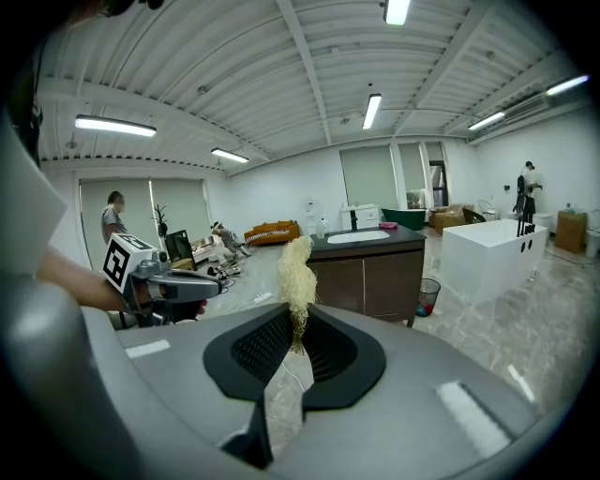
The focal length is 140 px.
As seen in the photo, which lies farther from the camera: the point at column 190, row 297 or the point at column 414, row 134?
[A] the point at column 190, row 297 [B] the point at column 414, row 134
Answer:
B
Depth to the point at column 375, row 233, please.
[A] 0.60m [B] 0.99m
Answer:
B
Is the point at column 312, row 227 less than 1.9m away from where the picture was taken?
[A] No [B] Yes
Answer:
A
